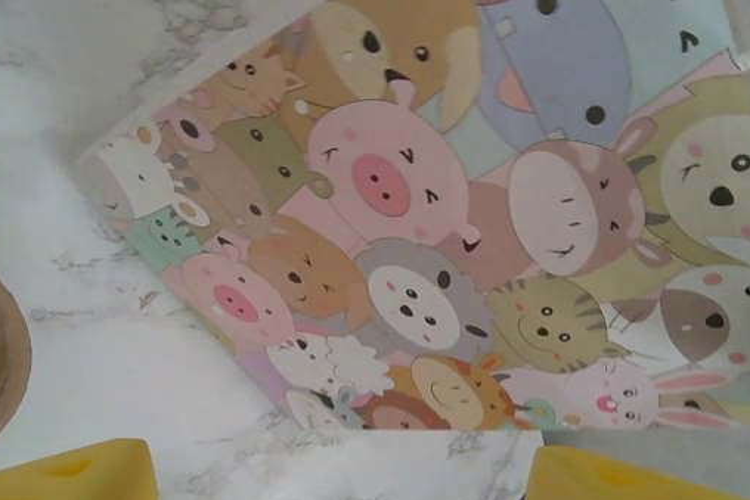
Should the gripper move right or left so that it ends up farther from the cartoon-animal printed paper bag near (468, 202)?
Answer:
left
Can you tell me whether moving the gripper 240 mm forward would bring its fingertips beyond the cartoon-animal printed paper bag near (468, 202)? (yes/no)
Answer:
yes
